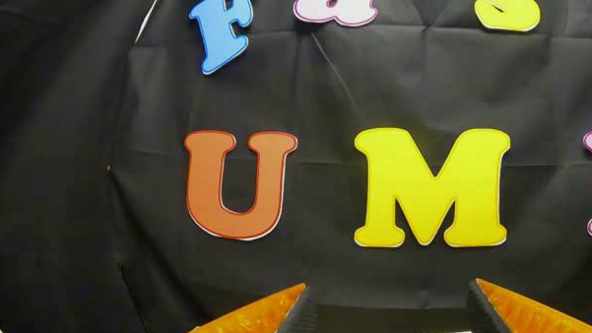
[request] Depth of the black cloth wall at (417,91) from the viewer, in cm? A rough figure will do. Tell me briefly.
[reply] The black cloth wall at (417,91) is at a depth of 63 cm.
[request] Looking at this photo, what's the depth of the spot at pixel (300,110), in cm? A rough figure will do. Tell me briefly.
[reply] The distance between the lens and the spot at pixel (300,110) is 70 cm.
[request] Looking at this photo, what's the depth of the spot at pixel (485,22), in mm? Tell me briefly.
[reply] Along the camera's viewing axis, the spot at pixel (485,22) is 581 mm out.
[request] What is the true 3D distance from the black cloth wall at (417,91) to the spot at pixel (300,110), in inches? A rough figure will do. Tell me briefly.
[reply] Straight-line distance, the black cloth wall at (417,91) to the spot at pixel (300,110): 10 in.
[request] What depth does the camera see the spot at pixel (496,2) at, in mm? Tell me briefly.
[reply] From the lens, the spot at pixel (496,2) is about 570 mm away.
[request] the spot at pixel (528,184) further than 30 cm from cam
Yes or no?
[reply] Yes
